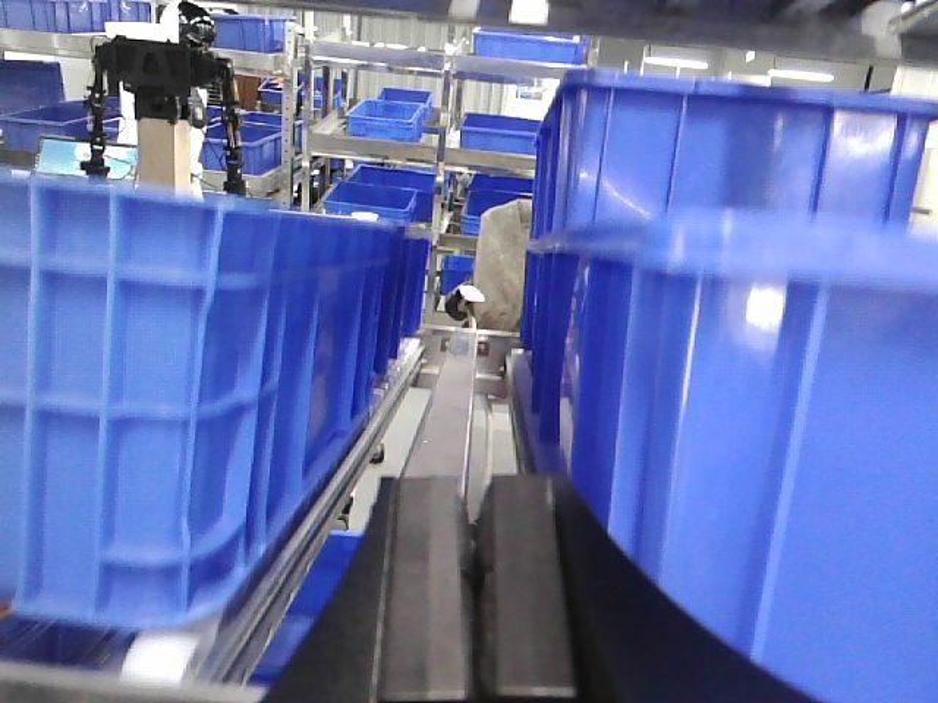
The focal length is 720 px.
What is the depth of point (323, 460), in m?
0.454
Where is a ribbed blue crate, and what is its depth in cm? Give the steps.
Position in the image: (191, 396)
Edge pixels: (170, 627), (215, 195)
Size in the image = sqrt((215 - 170)^2 + (627 - 195)^2) = 434 px
Real size ≈ 16.1 cm
Distance = focal length * real size / size in the image = 720 * 16.1 / 434 = 26.7 cm
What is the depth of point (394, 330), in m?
0.795
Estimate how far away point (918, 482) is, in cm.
21.1
